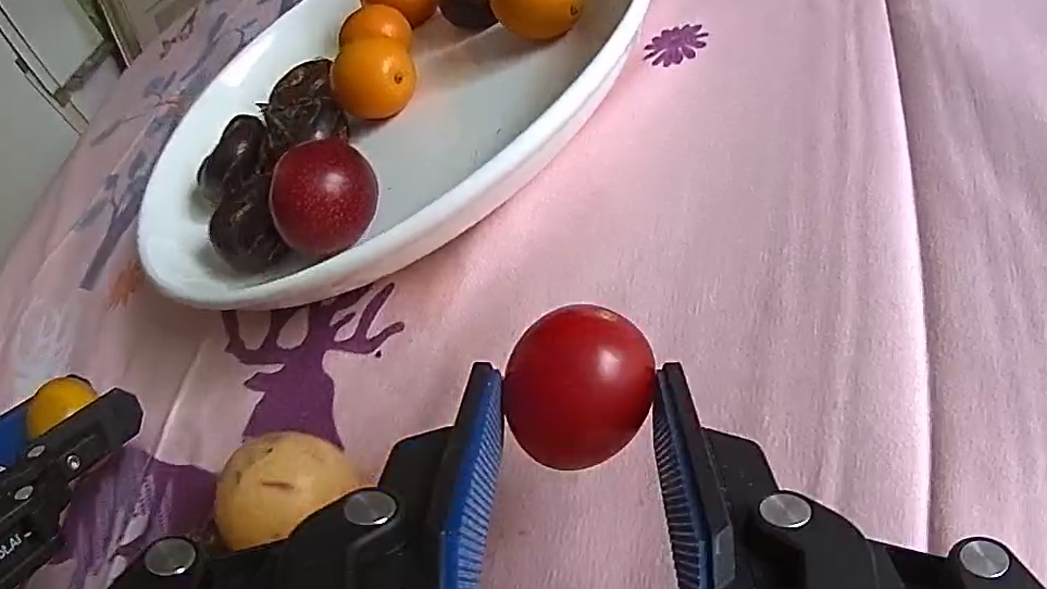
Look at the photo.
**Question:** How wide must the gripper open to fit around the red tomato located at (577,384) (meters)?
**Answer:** 0.027

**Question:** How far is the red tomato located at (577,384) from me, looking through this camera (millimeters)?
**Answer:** 114

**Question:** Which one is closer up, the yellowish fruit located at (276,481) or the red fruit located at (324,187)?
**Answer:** yellowish fruit

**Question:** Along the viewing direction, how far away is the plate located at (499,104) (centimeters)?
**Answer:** 25.4

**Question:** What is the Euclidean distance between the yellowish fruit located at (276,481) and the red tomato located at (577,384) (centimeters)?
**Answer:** 8.8

